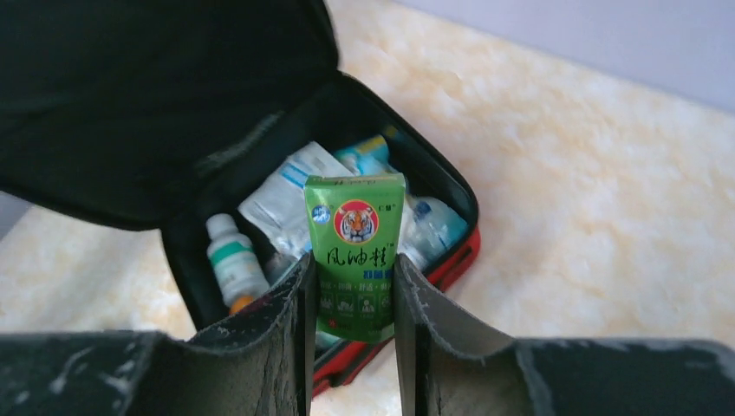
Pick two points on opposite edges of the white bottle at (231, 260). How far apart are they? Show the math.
Real size: about 4.1 cm
Edge pixels: (214, 268), (253, 252)
Size in pixels = sqrt((253 - 214)^2 + (268 - 252)^2) = 42 px
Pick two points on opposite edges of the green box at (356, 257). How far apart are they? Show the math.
Real size: about 5.9 cm
Edge pixels: (354, 176), (359, 341)
Size in pixels = sqrt((359 - 354)^2 + (341 - 176)^2) = 165 px
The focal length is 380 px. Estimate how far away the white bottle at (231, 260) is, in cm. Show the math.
Depth = focal length * real size / size in pixels = 380 * 4.1 / 42 = 37.1 cm
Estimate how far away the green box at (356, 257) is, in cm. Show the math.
Depth = focal length * real size / size in pixels = 380 * 5.9 / 165 = 13.6 cm
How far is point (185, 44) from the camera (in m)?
0.25
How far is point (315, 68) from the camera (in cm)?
33.5
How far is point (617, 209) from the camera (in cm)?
34.0
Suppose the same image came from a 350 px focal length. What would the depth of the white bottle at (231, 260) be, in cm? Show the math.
Depth = focal length * real size / size in pixels = 350 * 4.1 / 42 = 34.2 cm
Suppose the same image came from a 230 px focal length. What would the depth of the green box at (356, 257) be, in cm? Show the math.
Depth = focal length * real size / size in pixels = 230 * 5.9 / 165 = 8.2 cm
